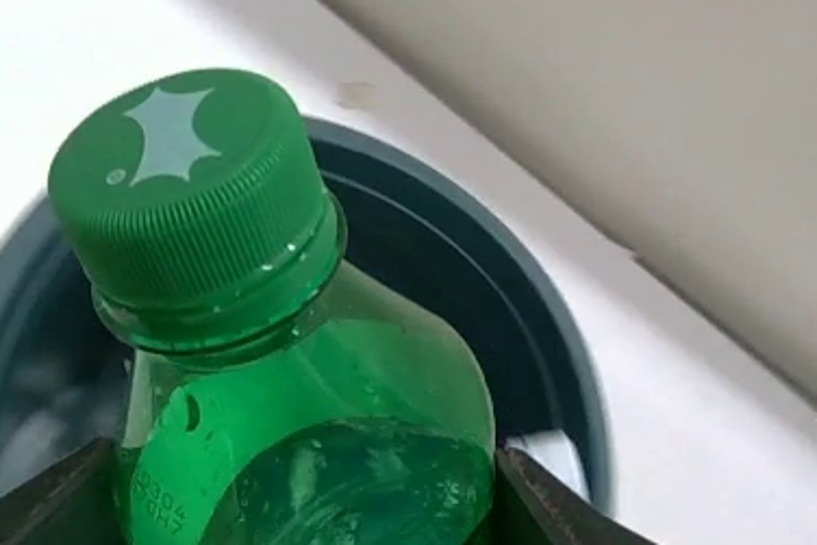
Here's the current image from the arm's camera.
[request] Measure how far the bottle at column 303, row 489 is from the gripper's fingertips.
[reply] 0.036m
